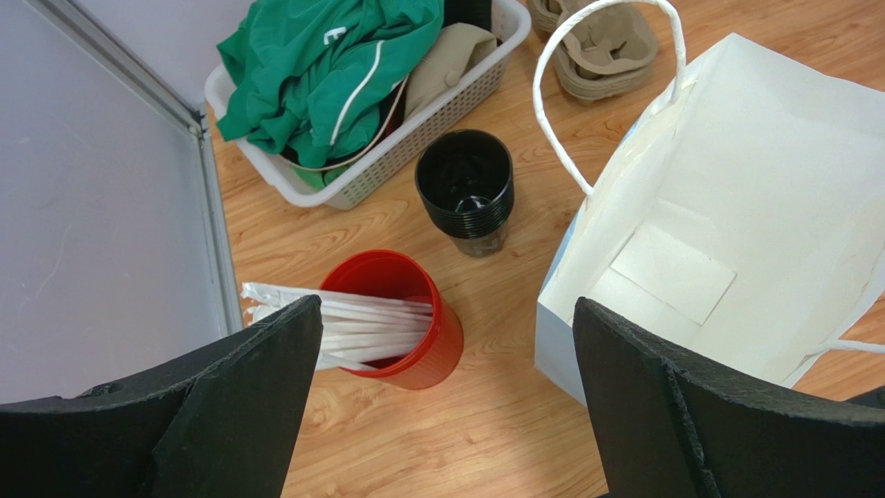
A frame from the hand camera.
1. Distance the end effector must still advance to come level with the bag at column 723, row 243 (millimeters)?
216
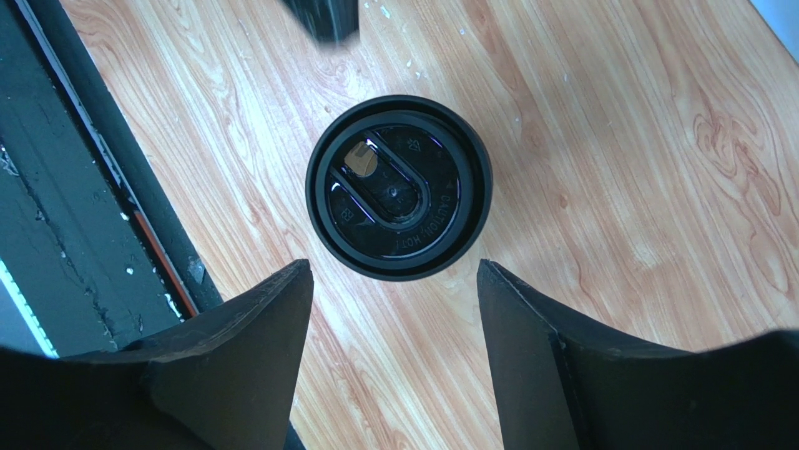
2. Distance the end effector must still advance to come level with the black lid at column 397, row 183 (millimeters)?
49
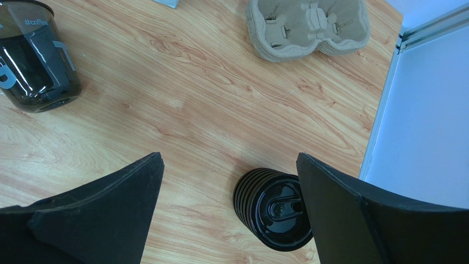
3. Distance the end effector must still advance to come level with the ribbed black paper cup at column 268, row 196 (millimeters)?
37
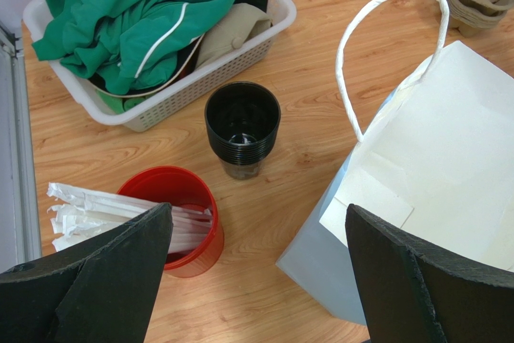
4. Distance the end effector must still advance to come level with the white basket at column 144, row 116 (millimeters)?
265
